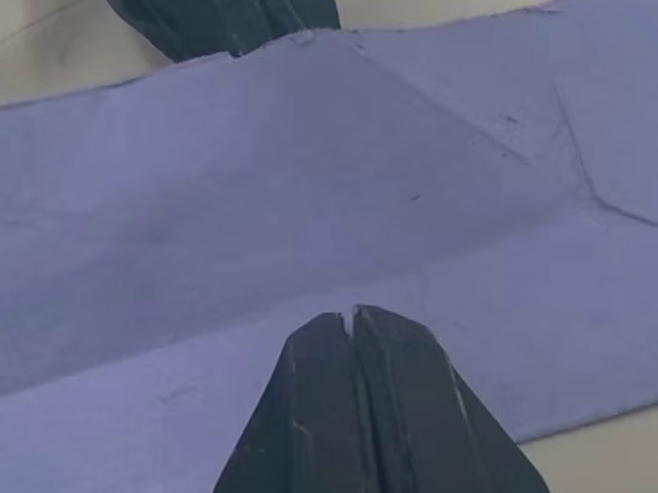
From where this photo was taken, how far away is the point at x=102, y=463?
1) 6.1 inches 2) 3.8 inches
2
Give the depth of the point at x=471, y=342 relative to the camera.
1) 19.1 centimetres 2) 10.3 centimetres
2
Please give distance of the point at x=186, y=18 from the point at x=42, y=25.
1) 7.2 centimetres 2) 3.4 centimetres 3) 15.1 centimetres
1
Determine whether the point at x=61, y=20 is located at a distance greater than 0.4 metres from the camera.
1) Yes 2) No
2
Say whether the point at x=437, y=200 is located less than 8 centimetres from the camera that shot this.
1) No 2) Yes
1
